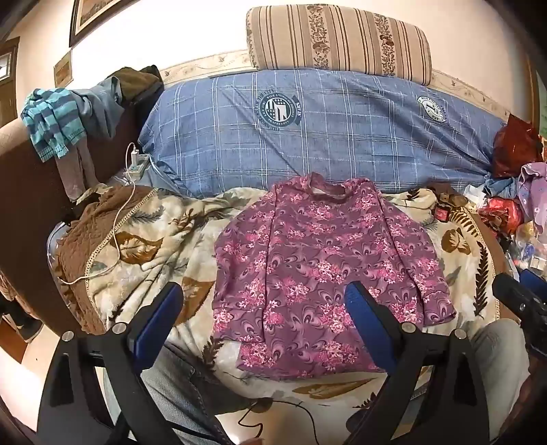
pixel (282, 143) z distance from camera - 63 centimeters
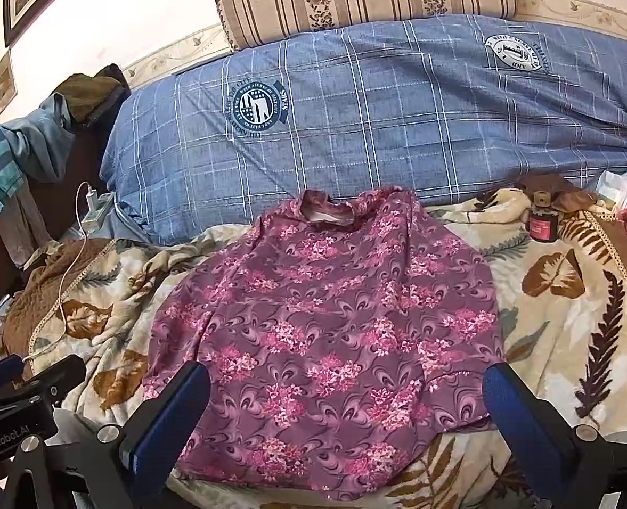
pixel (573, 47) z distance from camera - 45 centimeters
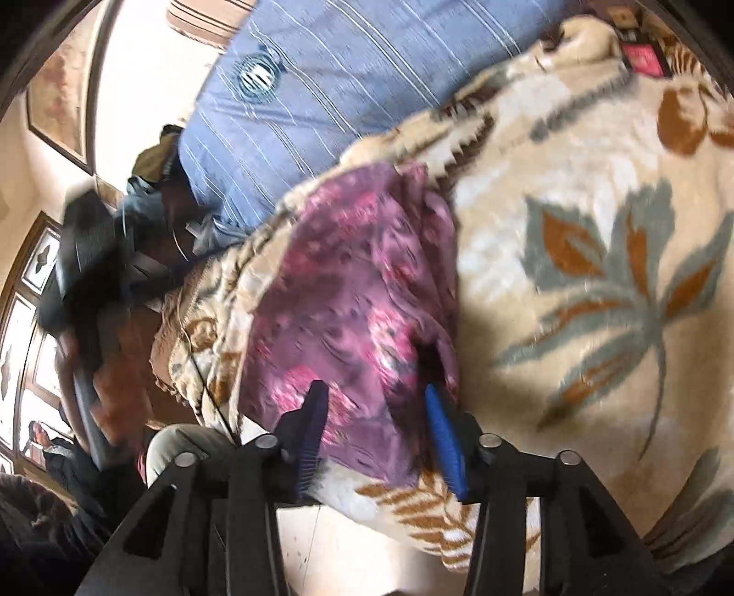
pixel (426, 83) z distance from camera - 31 centimeters
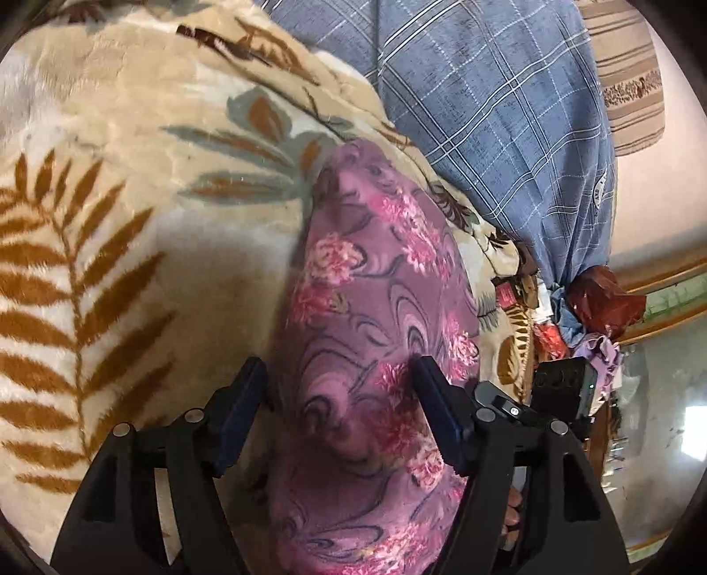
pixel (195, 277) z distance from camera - 11 centimeters
